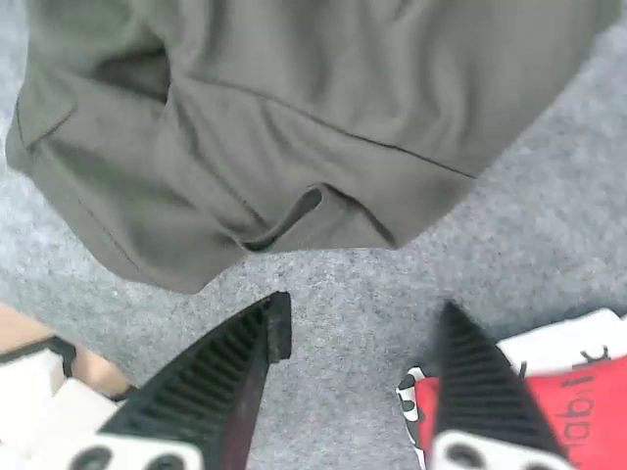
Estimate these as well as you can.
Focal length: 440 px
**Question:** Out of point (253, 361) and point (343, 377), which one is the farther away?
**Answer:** point (343, 377)

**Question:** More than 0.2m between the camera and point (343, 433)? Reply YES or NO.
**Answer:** YES

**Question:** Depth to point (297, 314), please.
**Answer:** approx. 0.240m

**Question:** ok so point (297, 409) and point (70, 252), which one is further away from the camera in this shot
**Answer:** point (297, 409)

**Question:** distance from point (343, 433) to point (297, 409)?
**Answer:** approx. 0.034m

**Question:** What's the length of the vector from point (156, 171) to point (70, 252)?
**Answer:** approx. 0.065m

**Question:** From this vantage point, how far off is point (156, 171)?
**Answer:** approx. 0.206m

